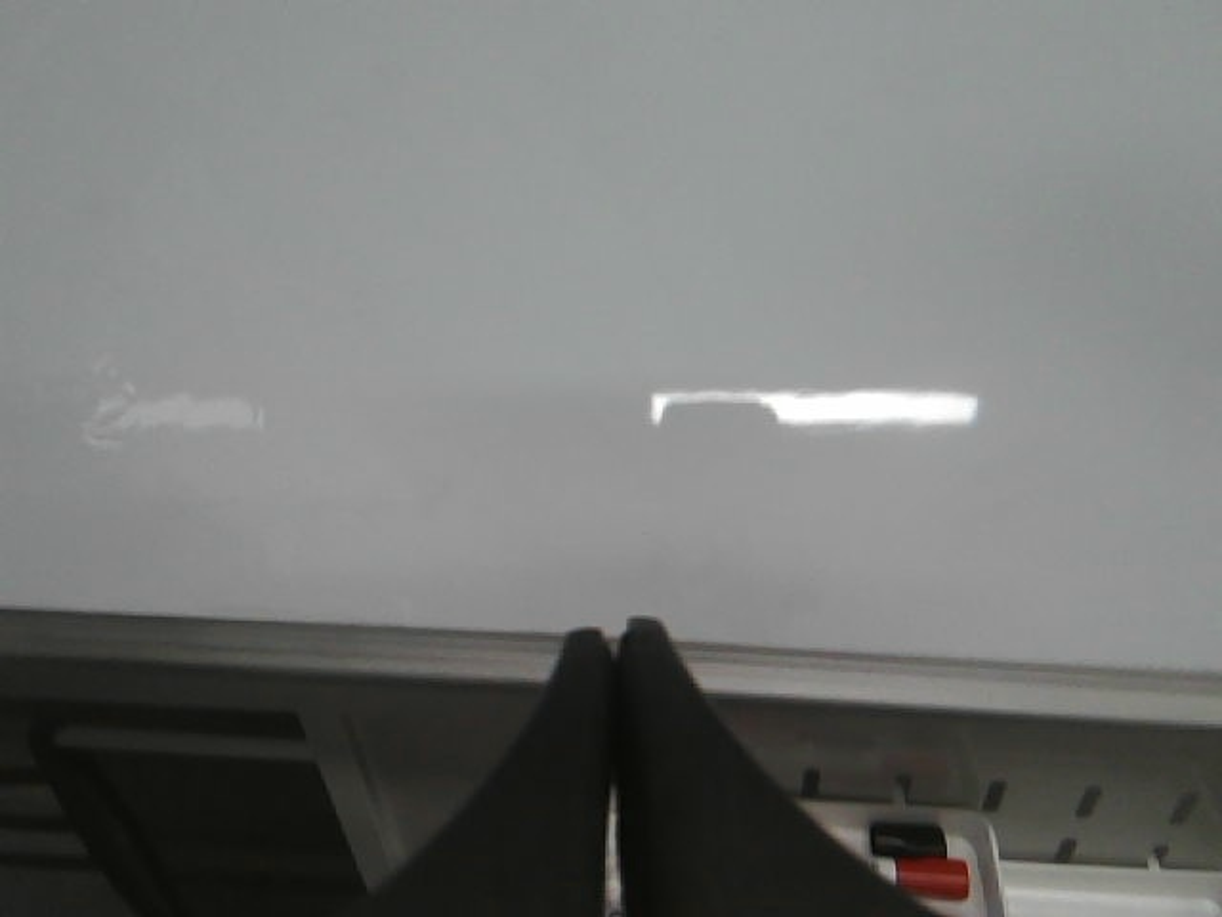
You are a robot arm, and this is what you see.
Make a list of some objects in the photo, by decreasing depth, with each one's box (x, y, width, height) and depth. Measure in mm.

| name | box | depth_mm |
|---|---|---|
| white plastic tray | [800, 800, 206, 117] | 423 |
| red marker | [874, 858, 96, 42] | 410 |

